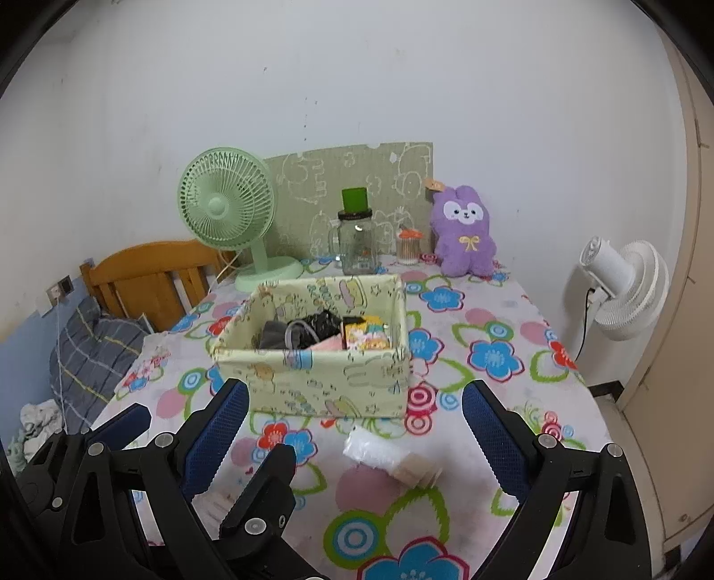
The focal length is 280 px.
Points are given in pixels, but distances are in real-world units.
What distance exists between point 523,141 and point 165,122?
999 mm

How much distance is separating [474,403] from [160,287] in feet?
3.411

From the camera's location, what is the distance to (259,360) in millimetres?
239

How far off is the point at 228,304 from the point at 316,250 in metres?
0.284

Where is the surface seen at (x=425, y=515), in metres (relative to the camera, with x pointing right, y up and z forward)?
(0.060, -0.177, 0.177)

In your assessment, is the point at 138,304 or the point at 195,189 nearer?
the point at 195,189

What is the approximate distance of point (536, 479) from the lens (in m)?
0.050

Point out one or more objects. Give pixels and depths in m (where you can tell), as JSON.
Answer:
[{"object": "purple plush rabbit", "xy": [467, 232], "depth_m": 0.522}, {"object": "pale yellow fabric box", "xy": [313, 384], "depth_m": 0.252}, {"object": "white fan", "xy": [625, 286]}]

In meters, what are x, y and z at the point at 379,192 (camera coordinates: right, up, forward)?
(0.060, 0.274, 0.626)

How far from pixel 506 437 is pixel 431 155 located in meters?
0.645

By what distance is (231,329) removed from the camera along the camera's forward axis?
28.7 centimetres

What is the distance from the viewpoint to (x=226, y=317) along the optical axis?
50.1cm

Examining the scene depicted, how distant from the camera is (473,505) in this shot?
17.6 centimetres

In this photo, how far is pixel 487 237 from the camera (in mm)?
528

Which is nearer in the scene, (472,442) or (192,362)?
(472,442)

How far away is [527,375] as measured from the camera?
0.962 ft

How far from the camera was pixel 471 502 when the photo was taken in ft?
0.584

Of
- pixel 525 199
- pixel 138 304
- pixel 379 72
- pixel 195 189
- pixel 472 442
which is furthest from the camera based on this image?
pixel 138 304
